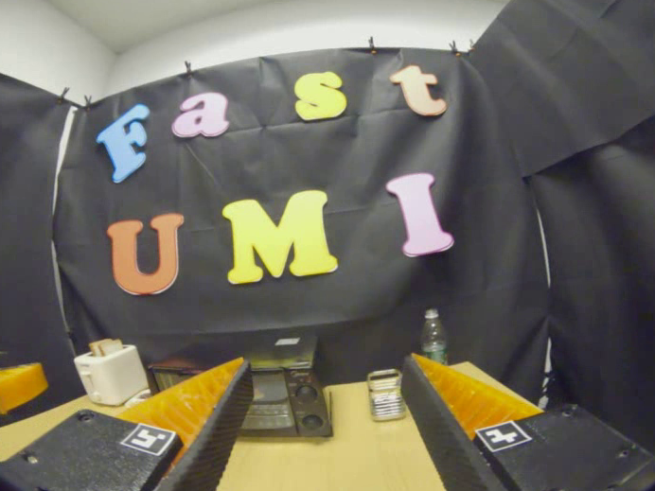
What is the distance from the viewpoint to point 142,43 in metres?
1.441

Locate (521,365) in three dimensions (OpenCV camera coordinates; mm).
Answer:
(679, 478, 830)

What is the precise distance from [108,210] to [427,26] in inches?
78.16

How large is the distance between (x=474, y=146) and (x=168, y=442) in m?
1.228

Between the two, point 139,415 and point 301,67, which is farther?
point 301,67

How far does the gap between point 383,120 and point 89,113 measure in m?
1.426

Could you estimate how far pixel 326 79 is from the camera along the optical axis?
3.591ft

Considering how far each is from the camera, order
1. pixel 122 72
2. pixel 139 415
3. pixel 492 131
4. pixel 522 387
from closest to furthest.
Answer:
pixel 139 415 < pixel 522 387 < pixel 492 131 < pixel 122 72

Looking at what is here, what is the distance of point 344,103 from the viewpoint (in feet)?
3.506

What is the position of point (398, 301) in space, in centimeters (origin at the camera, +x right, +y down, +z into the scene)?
(21.8, 19.3, 89.7)

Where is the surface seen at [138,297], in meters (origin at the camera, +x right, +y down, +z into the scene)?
(-0.651, 0.206, 0.893)

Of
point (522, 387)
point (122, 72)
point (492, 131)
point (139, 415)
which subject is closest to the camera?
point (139, 415)

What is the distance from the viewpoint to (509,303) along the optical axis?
34.28 inches

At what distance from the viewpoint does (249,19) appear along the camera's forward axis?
140.3cm

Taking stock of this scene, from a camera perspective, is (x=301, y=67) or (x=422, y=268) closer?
(x=422, y=268)

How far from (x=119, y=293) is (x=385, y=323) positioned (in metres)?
0.919

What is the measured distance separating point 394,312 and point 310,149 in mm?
684

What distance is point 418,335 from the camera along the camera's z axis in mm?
875

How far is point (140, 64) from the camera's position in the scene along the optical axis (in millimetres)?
1352

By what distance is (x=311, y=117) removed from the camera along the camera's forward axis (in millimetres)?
1061

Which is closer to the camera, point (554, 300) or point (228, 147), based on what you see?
point (554, 300)

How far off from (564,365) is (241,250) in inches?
48.00

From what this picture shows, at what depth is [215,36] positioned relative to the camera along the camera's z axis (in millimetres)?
1366
